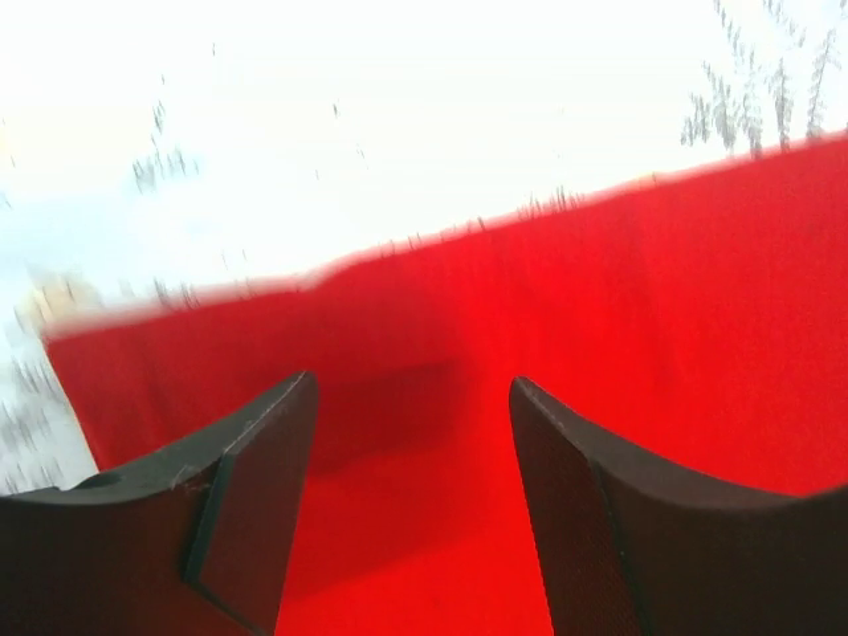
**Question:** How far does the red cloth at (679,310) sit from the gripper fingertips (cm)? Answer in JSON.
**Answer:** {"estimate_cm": 10.7}

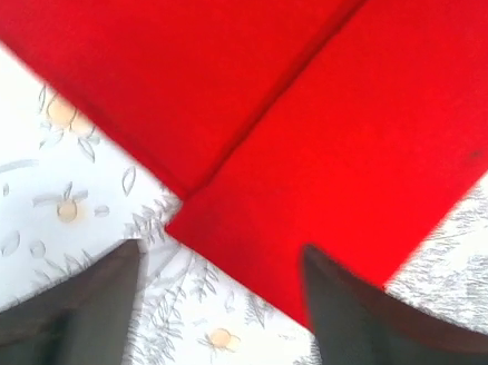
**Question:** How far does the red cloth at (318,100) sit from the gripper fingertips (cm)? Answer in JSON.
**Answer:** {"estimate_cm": 8.2}

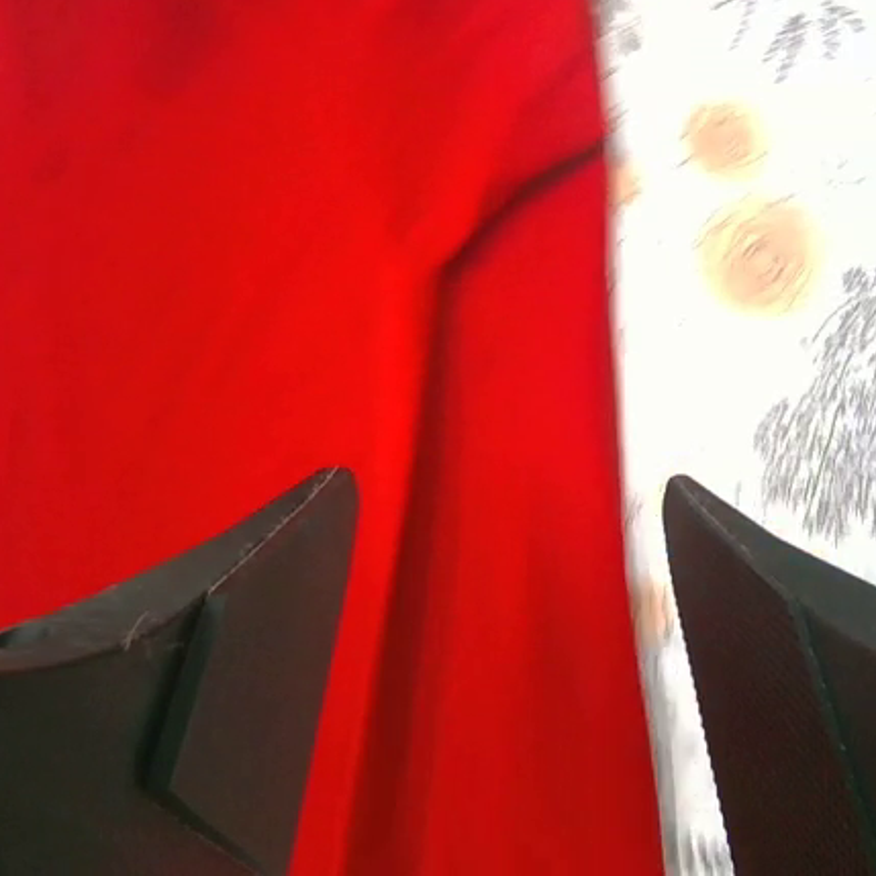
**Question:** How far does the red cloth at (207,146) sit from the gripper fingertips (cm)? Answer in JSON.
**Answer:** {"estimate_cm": 21.7}

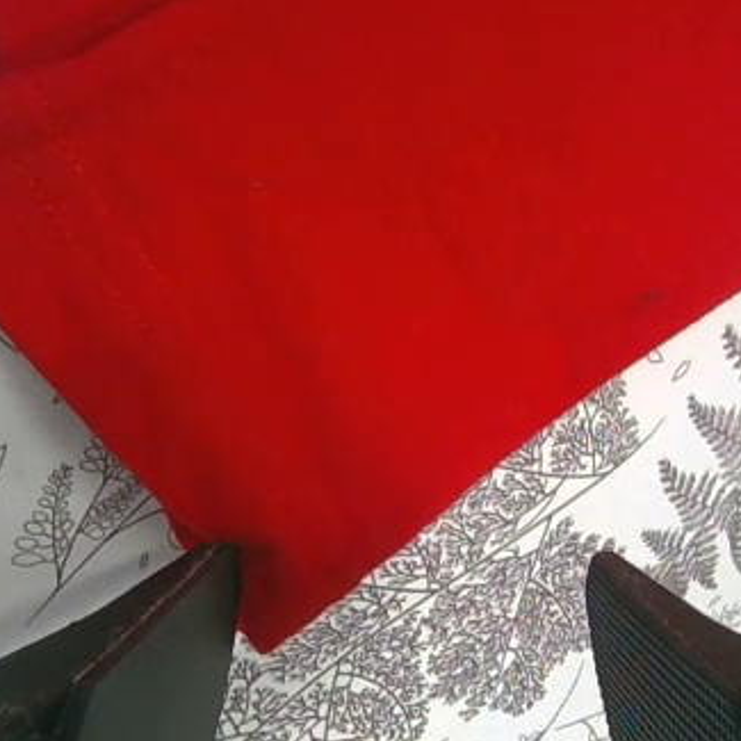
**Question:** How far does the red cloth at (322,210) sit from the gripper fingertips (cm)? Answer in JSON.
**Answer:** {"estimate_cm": 6.1}

